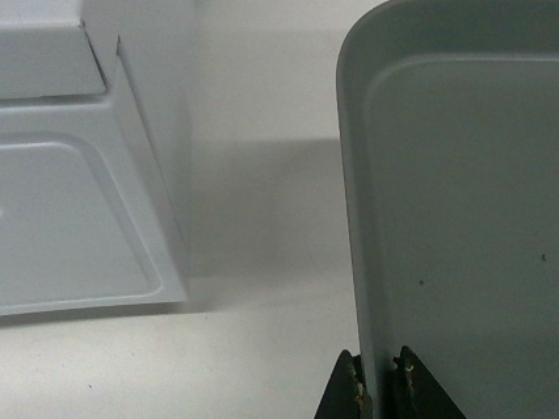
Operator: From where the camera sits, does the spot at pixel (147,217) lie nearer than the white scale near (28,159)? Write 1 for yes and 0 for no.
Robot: 0
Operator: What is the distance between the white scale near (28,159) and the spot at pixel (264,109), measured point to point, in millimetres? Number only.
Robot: 141
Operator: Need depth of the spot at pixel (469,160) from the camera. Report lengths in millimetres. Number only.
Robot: 136
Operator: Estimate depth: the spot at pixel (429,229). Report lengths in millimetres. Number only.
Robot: 124
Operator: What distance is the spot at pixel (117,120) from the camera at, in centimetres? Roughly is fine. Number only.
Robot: 12
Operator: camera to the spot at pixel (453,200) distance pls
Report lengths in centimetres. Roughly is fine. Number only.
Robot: 13
